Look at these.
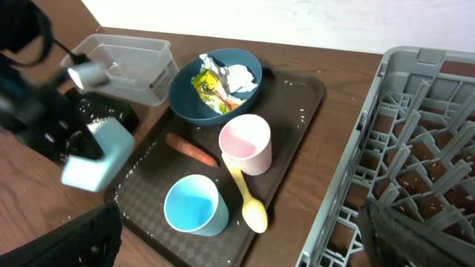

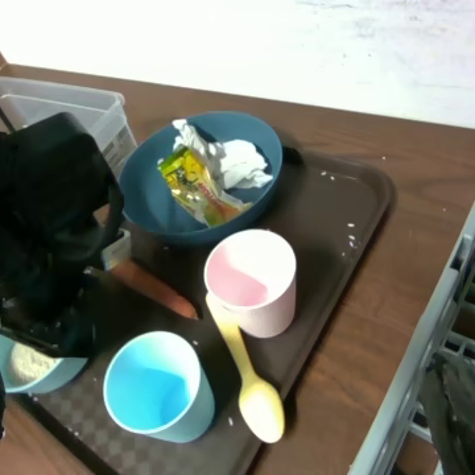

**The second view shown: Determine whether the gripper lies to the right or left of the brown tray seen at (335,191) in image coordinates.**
left

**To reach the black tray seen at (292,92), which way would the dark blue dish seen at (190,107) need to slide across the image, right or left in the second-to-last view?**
right

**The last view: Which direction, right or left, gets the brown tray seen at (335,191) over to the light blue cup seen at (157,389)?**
left

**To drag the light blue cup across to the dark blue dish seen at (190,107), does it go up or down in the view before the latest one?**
up

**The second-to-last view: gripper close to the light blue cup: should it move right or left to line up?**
left

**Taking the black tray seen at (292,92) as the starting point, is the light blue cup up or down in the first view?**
down

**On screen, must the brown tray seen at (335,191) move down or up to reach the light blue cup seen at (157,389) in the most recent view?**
down

